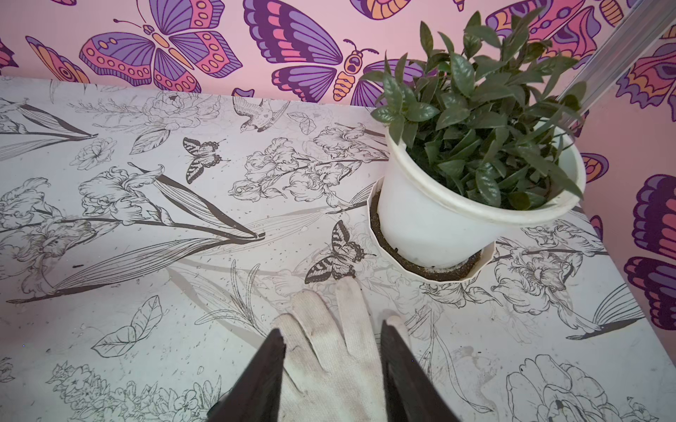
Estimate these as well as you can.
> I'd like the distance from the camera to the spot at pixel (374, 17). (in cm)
around 36 cm
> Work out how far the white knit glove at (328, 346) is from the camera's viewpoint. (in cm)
around 24 cm
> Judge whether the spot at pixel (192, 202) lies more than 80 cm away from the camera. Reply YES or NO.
NO
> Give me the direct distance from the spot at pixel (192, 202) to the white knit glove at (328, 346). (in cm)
around 25 cm
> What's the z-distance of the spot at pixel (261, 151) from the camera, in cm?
around 39 cm
